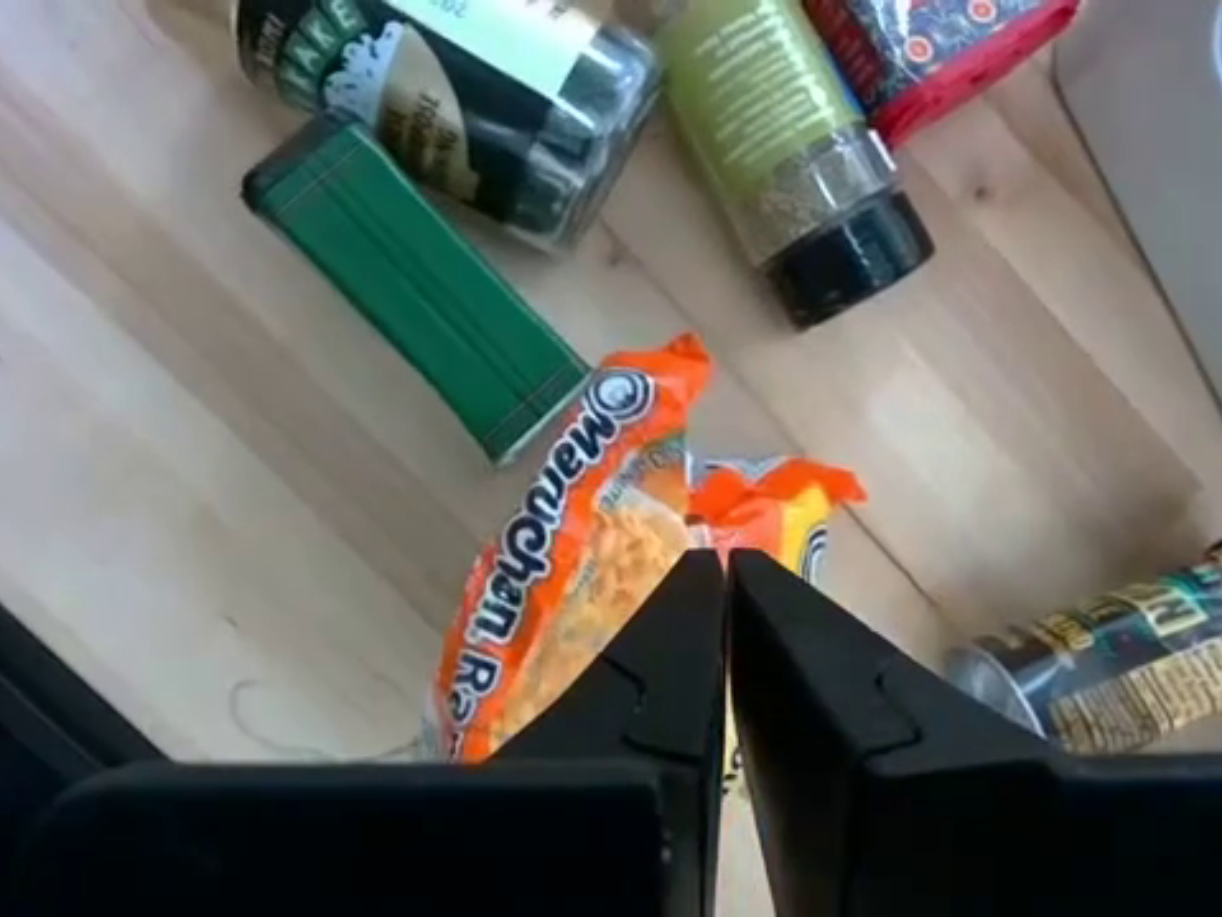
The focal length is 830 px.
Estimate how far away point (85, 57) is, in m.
0.219
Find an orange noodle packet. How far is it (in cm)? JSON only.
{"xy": [553, 574], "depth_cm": 13.5}
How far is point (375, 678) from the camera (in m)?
0.231
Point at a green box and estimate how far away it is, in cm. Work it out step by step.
Pixel: (408, 286)
Edge pixels: (373, 322), (461, 238)
Span in the image = sqrt((461 - 373)^2 + (322 - 238)^2) = 122 px
Physical span ≈ 2.6 cm
Distance from the camera = focal length * physical span / span in the image = 830 * 2.6 / 122 = 17.7 cm
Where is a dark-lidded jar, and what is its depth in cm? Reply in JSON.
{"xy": [436, 77], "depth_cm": 18.2}
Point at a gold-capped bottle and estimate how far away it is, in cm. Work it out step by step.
Pixel: (1151, 643)
Edge pixels: (1142, 585), (1182, 727)
Span in the image = sqrt((1182 - 1142)^2 + (727 - 585)^2) = 148 px
Physical span ≈ 3.8 cm
Distance from the camera = focal length * physical span / span in the image = 830 * 3.8 / 148 = 21.3 cm
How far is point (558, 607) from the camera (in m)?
0.135
